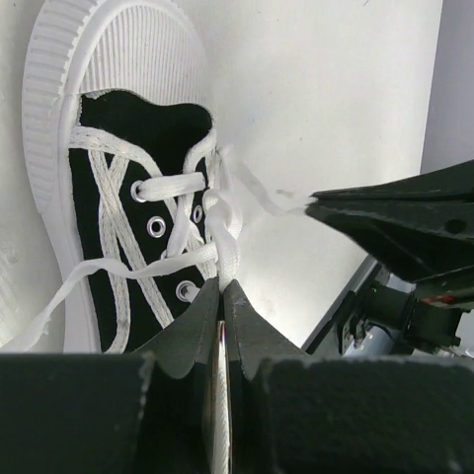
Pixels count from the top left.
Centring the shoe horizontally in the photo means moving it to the right.
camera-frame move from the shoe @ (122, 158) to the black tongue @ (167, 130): 1.4 cm to the right, 1.7 cm up and 2.1 cm forward
